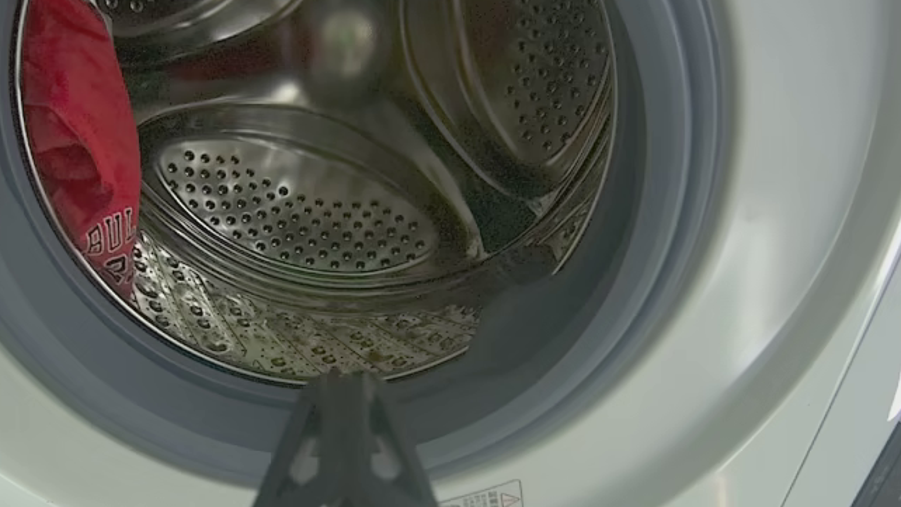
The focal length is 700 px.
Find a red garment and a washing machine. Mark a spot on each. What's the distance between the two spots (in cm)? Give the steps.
Red garment: at (76, 96), depth ≈ 36.5 cm
Washing machine: at (670, 114), depth ≈ 27.3 cm
Difference in the image plane ≈ 27.5 cm
Depth difference = 36.5 - 27.3 = 9.2 cm
Total distance = √(difference in the image plane² + depth difference²) = √(27.5² + 9.2²) = 29.0 cm
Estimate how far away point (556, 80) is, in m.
0.60
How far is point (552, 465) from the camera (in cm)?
37.7
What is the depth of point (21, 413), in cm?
37.5
